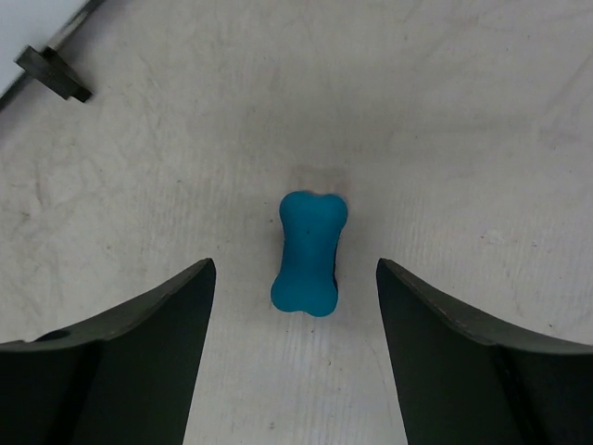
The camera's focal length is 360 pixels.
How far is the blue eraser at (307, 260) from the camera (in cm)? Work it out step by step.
Physical size ≈ 6.8 cm
Opposite edges: (302, 311), (315, 194)
Size in pixels = √((315 - 302)² + (311 - 194)²) = 118 px
Distance from the camera = focal length × physical size / size in pixels = 360 × 6.8 / 118 = 20.7 cm
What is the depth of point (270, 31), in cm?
22.5
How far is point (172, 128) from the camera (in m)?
0.237
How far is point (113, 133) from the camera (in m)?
0.243
